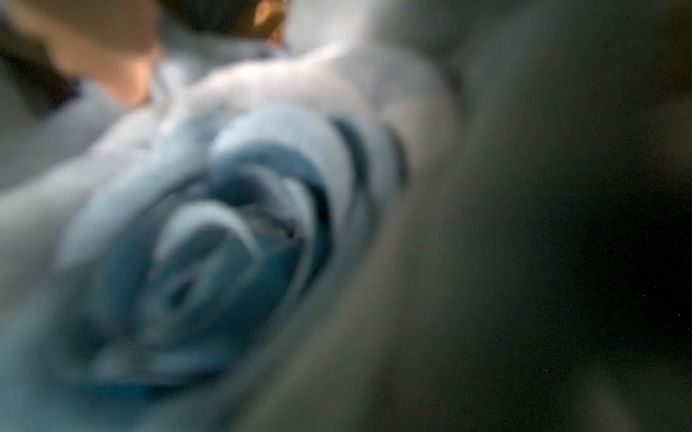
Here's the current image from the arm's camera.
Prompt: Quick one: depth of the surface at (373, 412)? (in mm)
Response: 60 millimetres

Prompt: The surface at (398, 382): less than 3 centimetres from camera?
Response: no

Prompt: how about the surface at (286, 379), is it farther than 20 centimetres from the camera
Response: no

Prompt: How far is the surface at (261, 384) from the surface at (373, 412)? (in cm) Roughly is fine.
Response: 3 centimetres

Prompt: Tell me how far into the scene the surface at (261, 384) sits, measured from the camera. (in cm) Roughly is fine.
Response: 7 centimetres

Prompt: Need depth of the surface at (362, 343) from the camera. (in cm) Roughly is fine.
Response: 6 centimetres

